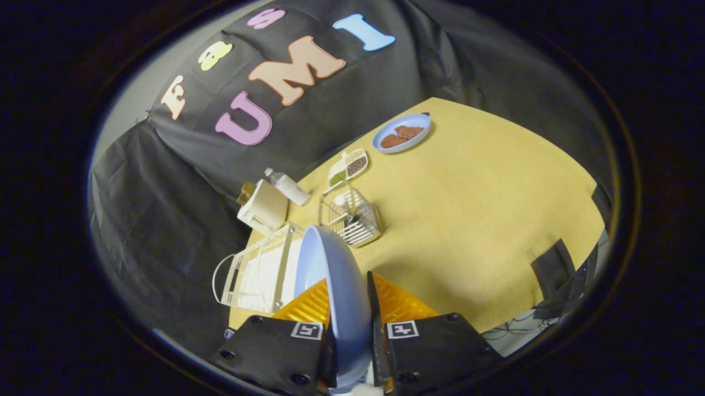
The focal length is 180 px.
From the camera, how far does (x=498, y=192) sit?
24.4 centimetres

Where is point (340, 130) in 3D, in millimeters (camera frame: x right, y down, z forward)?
(-82, -424, 818)

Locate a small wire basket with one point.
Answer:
(352, 217)

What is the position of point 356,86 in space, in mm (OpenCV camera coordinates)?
(-3, -607, 635)

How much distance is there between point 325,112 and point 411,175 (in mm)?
610

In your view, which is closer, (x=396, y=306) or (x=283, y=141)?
(x=396, y=306)

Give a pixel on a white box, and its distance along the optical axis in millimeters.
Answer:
[264, 208], 584 millimeters

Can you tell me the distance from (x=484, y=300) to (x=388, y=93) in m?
0.874

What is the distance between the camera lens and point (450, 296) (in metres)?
0.191

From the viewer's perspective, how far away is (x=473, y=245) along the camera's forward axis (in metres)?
0.221

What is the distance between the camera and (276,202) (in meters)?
0.663

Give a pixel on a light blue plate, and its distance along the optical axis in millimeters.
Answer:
[336,286], 87 millimeters

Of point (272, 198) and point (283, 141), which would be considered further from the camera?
point (283, 141)

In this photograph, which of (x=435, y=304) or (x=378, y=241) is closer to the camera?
(x=435, y=304)

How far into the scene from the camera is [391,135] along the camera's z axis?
54.4cm

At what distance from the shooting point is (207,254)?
672mm

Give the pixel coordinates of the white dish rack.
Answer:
[259,272]

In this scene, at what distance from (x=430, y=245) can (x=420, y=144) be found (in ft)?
1.071

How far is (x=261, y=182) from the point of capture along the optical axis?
674mm

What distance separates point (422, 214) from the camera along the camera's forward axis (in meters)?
0.313

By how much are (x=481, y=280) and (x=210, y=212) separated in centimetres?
118.8
